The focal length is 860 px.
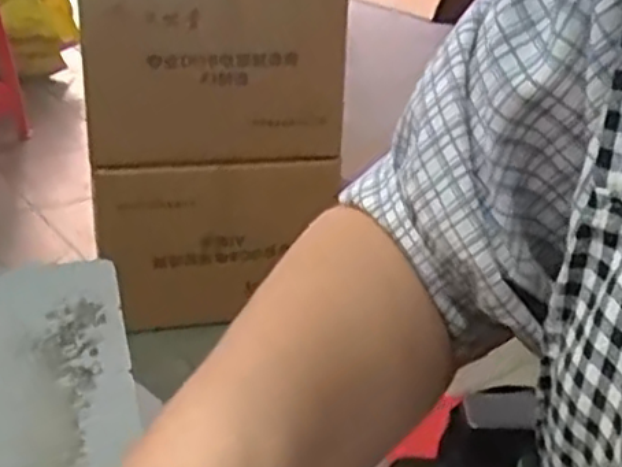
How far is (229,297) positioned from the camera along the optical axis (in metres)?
1.775

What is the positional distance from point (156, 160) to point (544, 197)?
4.182 feet

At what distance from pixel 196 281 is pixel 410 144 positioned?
1.393m

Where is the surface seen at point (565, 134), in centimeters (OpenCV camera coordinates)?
(8.2, -3.2, 27.5)

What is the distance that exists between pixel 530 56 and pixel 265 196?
135.8cm

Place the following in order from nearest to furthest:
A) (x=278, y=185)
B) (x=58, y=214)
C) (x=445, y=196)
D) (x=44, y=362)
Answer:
(x=445, y=196) → (x=44, y=362) → (x=278, y=185) → (x=58, y=214)

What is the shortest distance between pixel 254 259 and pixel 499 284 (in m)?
1.411

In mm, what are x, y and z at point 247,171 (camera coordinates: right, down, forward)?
(-117, -114, 1595)

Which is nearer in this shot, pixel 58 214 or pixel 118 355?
pixel 118 355

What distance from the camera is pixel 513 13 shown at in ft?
0.909

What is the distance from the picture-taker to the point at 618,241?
0.790ft

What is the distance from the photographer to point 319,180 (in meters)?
1.691

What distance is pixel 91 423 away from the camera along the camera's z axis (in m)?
0.378

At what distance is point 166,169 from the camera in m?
1.532

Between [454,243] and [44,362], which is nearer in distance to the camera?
[454,243]

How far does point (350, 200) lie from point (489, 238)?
0.083 m

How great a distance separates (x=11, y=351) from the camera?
1.385 ft

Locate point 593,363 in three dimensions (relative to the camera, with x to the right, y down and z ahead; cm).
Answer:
(8.2, 3.8, 24.6)

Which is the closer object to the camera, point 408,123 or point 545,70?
point 545,70

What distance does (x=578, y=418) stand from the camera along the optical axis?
0.256 meters

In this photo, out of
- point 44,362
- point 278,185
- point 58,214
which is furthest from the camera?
point 58,214

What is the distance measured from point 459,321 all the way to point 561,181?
0.089 metres

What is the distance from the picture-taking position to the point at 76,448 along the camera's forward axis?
366 mm
